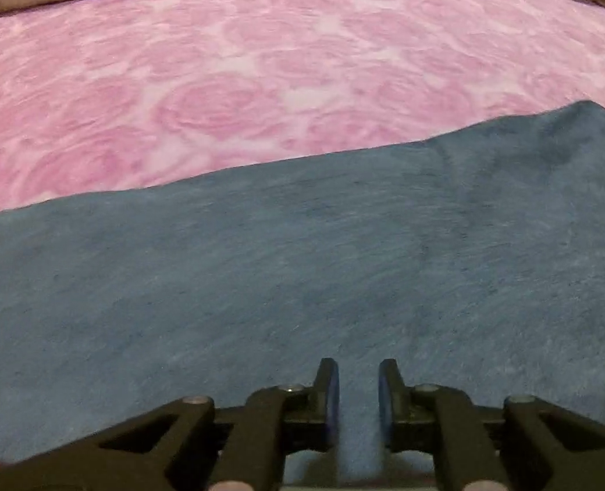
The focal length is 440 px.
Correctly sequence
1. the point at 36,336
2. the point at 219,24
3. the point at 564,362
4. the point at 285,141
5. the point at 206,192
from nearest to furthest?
the point at 564,362, the point at 36,336, the point at 206,192, the point at 285,141, the point at 219,24

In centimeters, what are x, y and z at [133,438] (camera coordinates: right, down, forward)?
(-3.6, 3.9, 7.9)

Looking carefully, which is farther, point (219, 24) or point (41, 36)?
point (41, 36)

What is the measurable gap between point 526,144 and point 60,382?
1.108 ft

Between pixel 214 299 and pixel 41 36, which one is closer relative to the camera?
pixel 214 299

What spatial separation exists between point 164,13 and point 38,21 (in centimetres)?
34.2

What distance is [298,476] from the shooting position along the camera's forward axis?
157 millimetres

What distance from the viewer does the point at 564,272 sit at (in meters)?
0.217

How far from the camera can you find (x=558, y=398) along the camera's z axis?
6.63 inches

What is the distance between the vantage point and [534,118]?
31.0 centimetres

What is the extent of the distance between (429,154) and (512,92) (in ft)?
0.647

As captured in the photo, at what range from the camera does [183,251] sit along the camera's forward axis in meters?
0.244

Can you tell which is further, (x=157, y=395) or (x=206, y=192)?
(x=206, y=192)

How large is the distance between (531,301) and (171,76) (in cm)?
40.2

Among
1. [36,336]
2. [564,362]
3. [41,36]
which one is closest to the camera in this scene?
[564,362]

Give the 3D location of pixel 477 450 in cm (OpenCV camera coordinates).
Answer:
(3.1, 3.7, 6.8)

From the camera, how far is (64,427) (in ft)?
0.572

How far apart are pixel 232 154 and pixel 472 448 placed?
0.281 meters

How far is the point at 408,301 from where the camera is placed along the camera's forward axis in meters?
0.215

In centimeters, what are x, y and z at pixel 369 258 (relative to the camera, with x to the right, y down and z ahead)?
(3.6, 0.7, 23.3)

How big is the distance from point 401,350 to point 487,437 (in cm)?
12.5

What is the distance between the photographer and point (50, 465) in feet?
0.200

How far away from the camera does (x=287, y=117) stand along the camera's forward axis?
1.155 feet
